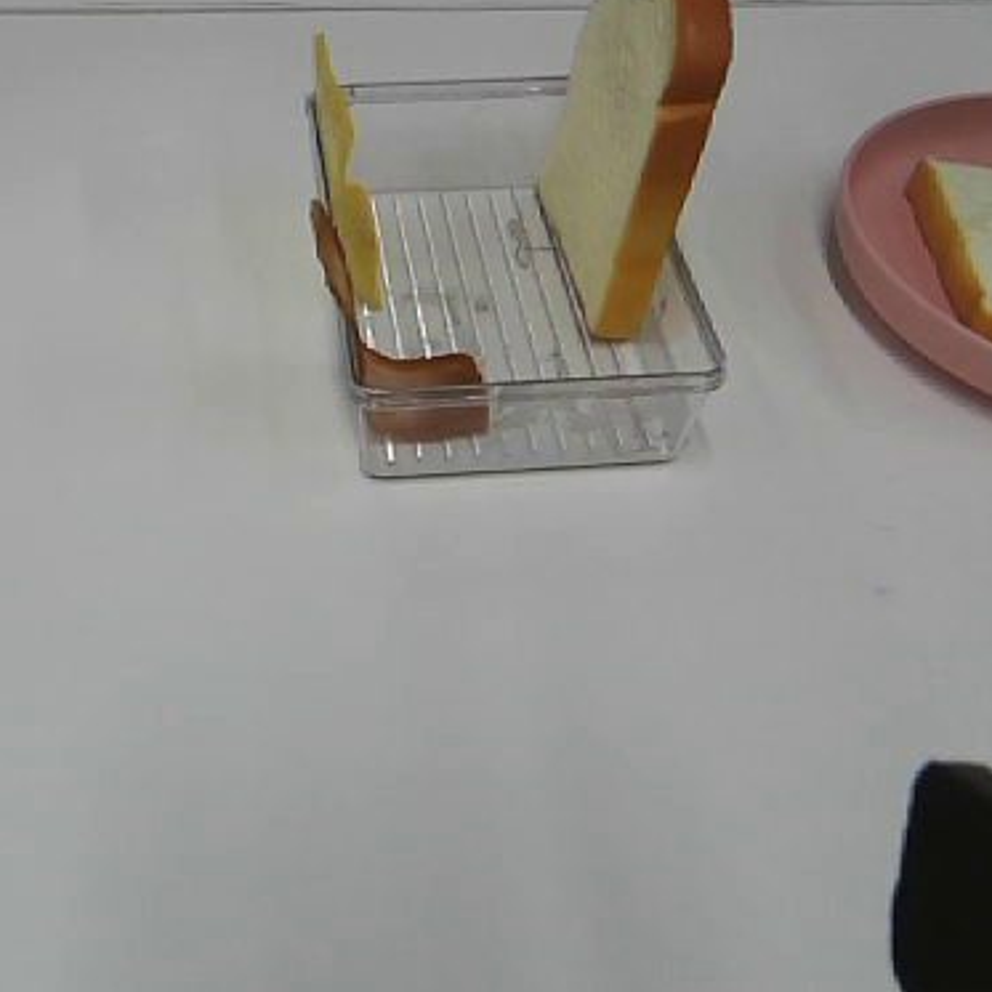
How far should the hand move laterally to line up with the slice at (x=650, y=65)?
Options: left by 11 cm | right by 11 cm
right by 11 cm
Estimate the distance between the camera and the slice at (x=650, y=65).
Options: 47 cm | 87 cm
47 cm
